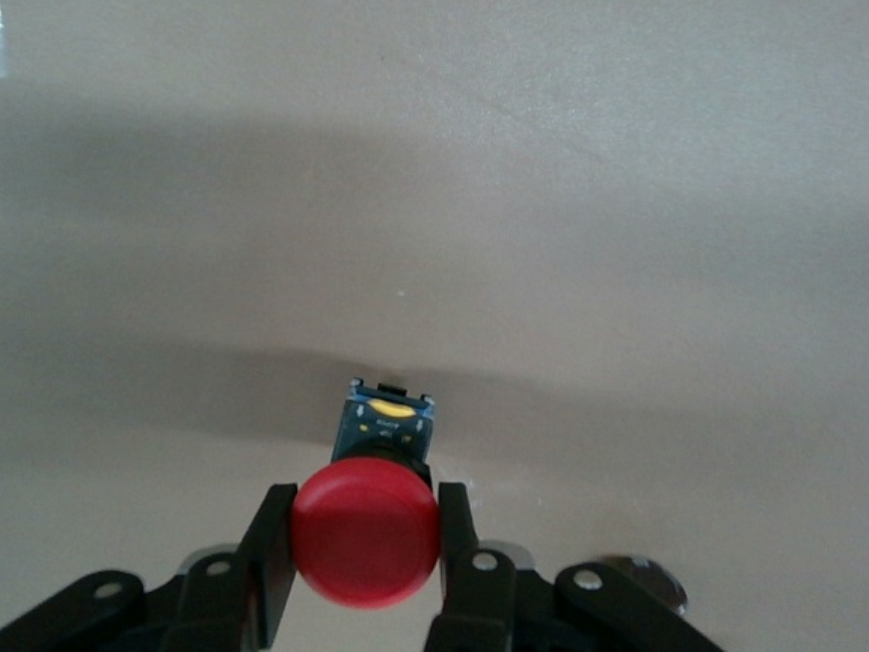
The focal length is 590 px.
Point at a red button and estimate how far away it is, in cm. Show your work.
Position in the image: (364, 515)
Endpoints: (365, 458), (365, 607)
Size in the image = 607 - 458 = 149 px
Physical size ≈ 3.6 cm
Distance from the camera = focal length × physical size / size in the image = 590 × 3.6 / 149 = 14.3 cm
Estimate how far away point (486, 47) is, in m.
0.199
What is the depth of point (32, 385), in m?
0.229
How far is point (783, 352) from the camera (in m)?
0.234
